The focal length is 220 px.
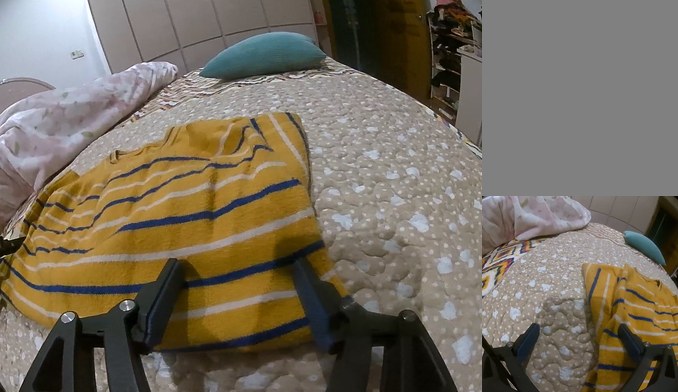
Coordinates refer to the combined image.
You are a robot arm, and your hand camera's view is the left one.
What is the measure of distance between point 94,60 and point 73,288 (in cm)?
252.4

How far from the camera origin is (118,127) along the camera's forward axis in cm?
63.3

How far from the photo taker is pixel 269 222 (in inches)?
4.38

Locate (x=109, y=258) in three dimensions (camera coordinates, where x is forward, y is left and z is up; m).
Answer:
(0.114, 0.082, -0.038)

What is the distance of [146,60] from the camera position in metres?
1.79

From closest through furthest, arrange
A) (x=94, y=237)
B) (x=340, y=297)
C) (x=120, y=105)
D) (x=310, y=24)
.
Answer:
(x=340, y=297)
(x=94, y=237)
(x=120, y=105)
(x=310, y=24)

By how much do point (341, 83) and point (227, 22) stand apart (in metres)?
1.79

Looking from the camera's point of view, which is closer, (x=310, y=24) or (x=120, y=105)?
(x=120, y=105)

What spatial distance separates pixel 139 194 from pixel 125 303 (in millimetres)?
117

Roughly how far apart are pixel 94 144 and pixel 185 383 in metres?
0.68

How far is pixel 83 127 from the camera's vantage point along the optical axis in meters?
0.56

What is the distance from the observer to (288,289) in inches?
3.73

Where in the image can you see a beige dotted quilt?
(400, 180)

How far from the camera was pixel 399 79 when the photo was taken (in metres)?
1.88

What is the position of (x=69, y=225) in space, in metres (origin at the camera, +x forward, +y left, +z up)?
(0.188, 0.194, -0.031)

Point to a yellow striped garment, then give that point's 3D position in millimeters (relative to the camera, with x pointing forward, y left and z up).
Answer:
(178, 216), at (128, 38, -12)

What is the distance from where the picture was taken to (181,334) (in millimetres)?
89

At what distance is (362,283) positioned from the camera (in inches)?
4.11
